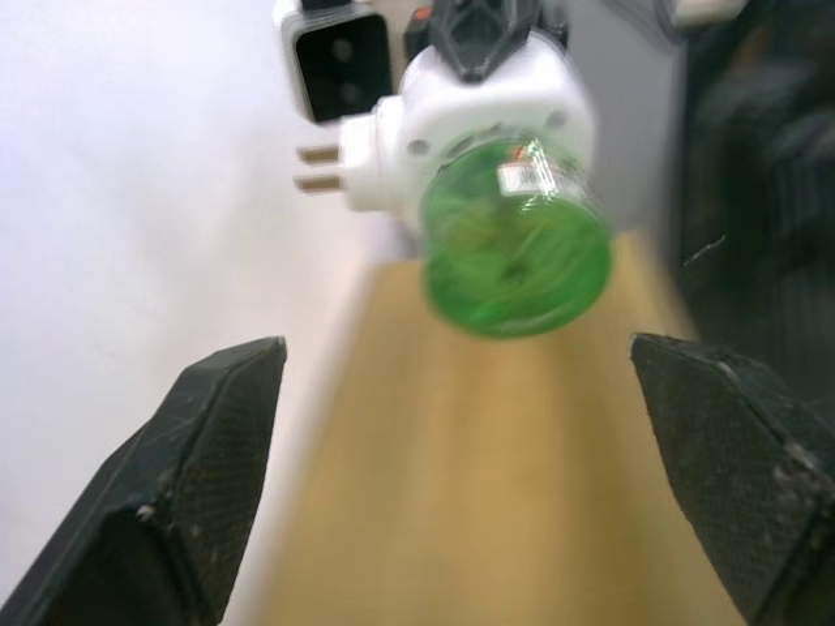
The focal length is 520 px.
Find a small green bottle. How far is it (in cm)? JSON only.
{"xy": [517, 238], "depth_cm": 12.7}
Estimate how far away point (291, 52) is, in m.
0.219
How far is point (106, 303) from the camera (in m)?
0.244
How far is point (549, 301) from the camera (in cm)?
13.2
